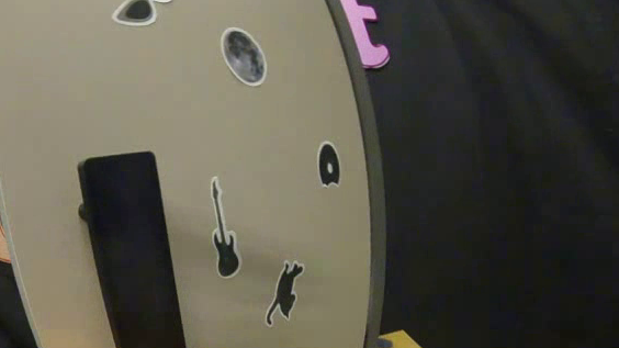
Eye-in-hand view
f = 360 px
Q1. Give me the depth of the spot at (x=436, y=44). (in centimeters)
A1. about 103.2 cm

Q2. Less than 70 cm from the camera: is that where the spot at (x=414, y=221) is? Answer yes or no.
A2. no

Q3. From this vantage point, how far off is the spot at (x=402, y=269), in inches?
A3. about 39.0 in

